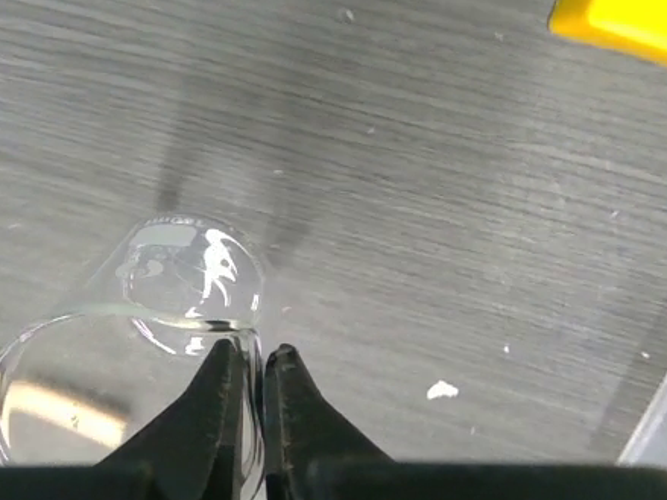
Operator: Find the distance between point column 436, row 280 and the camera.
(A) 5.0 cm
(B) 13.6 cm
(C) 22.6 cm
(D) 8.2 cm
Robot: (C)
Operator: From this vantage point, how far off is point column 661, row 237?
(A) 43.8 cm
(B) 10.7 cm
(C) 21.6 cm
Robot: (C)
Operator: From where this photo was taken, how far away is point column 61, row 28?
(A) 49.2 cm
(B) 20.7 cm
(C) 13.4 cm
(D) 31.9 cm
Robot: (B)
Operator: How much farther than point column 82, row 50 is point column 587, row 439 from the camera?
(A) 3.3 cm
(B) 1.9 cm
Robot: (A)
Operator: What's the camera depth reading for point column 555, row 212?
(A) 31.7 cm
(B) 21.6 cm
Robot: (B)
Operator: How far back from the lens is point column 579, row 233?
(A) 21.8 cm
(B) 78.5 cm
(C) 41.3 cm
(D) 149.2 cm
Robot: (A)
